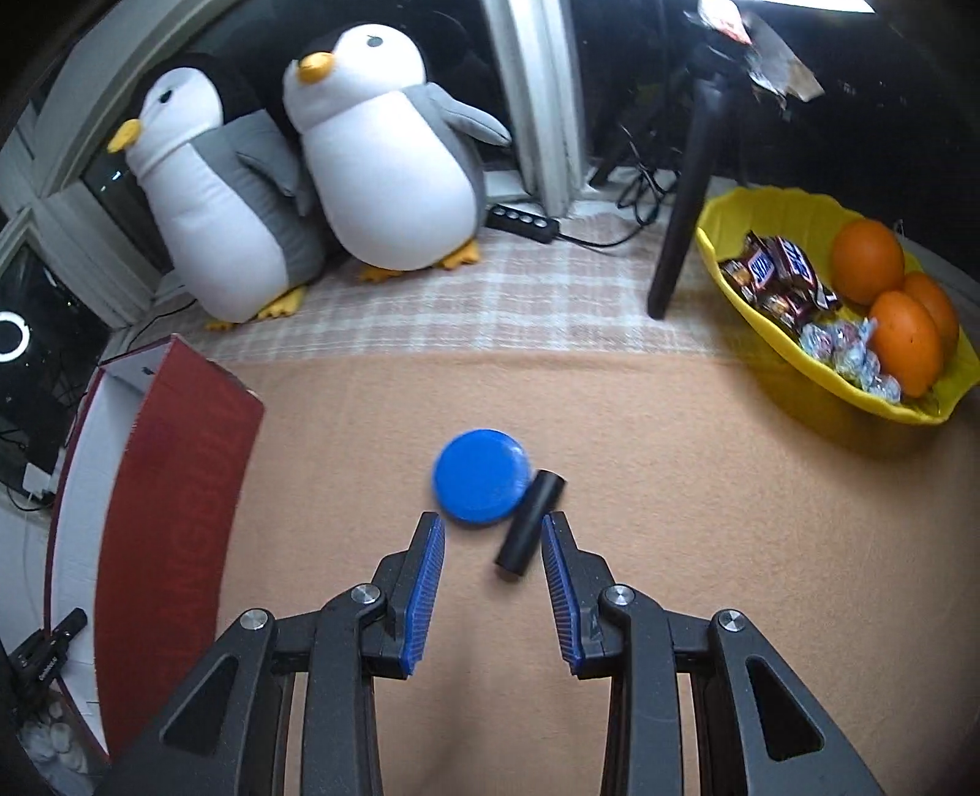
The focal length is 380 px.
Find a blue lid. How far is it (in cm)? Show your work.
Pixel: (481, 476)
Endpoints: (459, 519), (502, 433)
Size in pixels = sqrt((502 - 459)^2 + (519 - 433)^2) = 96 px
Actual size ≈ 4.9 cm
Distance from the camera = focal length * actual size / size in pixels = 380 * 4.9 / 96 = 19.4 cm
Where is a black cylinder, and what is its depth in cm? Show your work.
Pixel: (542, 496)
Endpoints: (507, 571), (551, 472)
Size in pixels = sqrt((551 - 507)^2 + (571 - 472)^2) = 108 px
Actual size ≈ 5.2 cm
Distance from the camera = focal length * actual size / size in pixels = 380 * 5.2 / 108 = 18.3 cm
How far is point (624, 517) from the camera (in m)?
0.178
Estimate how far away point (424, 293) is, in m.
0.275
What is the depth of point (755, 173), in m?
0.214
